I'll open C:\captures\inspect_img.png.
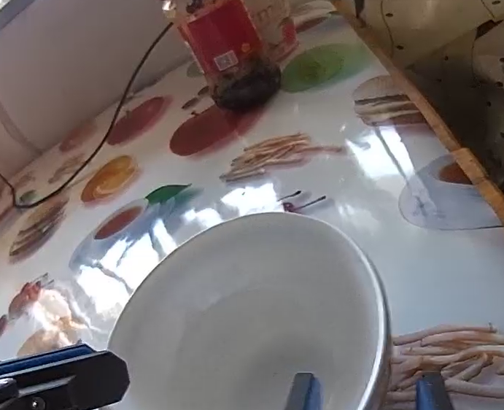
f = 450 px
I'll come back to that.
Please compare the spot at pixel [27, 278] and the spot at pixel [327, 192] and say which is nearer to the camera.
the spot at pixel [327, 192]
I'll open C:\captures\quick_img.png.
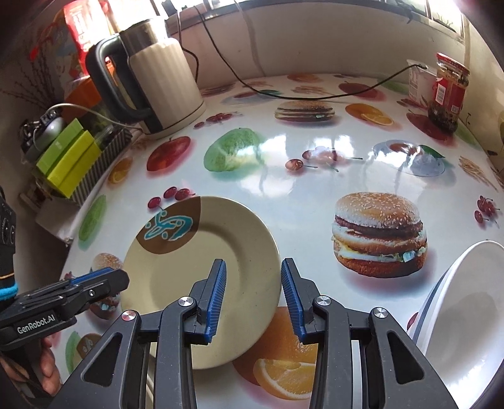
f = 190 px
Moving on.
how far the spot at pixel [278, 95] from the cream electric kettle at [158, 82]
22.0cm
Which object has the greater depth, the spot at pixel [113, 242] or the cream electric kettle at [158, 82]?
the cream electric kettle at [158, 82]
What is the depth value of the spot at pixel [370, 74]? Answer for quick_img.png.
31.4cm
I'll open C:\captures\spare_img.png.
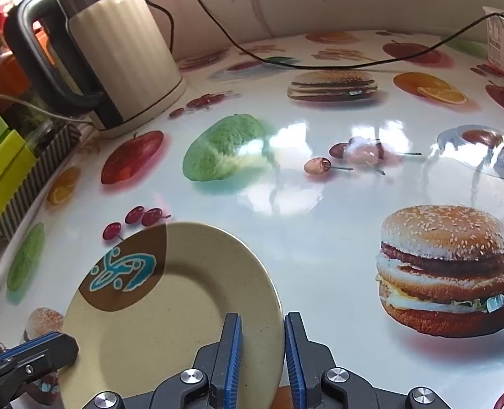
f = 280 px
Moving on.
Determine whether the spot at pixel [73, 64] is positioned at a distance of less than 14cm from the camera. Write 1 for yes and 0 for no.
0
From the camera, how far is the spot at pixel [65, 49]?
23.2cm
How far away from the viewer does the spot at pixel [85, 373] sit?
12.5cm
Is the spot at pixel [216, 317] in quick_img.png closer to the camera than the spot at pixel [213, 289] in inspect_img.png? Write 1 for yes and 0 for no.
1
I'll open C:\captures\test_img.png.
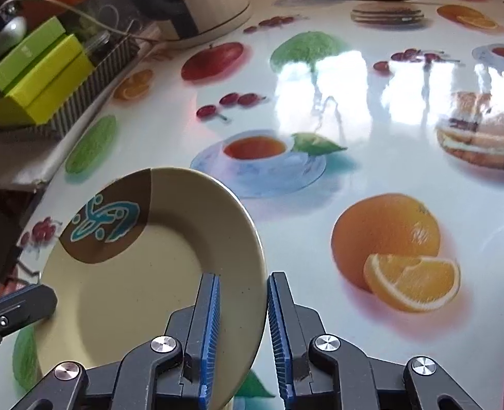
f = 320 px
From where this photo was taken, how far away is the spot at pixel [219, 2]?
36.3cm
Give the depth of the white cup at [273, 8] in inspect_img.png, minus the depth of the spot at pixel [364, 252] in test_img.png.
23.9cm
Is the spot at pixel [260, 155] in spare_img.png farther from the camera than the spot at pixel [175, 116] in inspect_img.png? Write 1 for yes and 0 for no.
0
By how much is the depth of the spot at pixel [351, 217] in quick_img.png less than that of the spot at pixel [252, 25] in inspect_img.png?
20.7cm
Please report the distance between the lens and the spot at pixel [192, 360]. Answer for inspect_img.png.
17.1cm
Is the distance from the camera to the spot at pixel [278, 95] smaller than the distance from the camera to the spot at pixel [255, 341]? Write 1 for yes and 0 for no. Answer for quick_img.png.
0
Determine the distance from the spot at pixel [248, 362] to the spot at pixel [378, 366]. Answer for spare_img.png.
6.1cm
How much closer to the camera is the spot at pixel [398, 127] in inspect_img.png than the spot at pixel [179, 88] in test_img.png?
6.9cm
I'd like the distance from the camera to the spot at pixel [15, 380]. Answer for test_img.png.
19.1cm
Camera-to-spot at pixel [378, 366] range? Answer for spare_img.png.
10.5cm
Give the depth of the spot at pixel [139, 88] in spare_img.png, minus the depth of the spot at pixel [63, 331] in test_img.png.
15.8cm
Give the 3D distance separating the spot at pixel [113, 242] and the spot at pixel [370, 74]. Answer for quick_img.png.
61.9cm
